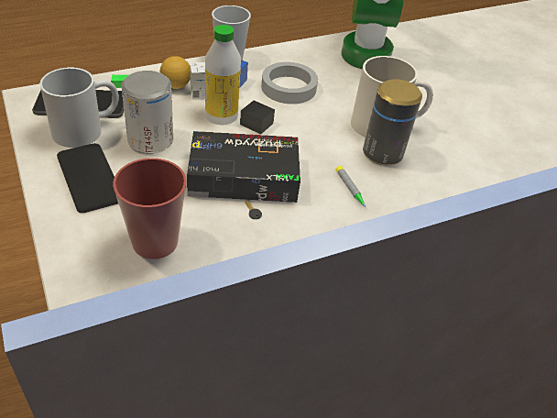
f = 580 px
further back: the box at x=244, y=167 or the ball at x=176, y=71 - The ball.
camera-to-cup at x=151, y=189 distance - 30 inches.
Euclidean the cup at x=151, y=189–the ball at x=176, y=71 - 13 inches.
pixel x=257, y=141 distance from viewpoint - 35 inches.
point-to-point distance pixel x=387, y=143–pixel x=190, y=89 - 15 inches.
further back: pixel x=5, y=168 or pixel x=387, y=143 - Pixel x=5, y=168.
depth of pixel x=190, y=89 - 41 inches.
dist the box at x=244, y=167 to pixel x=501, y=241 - 17 inches.
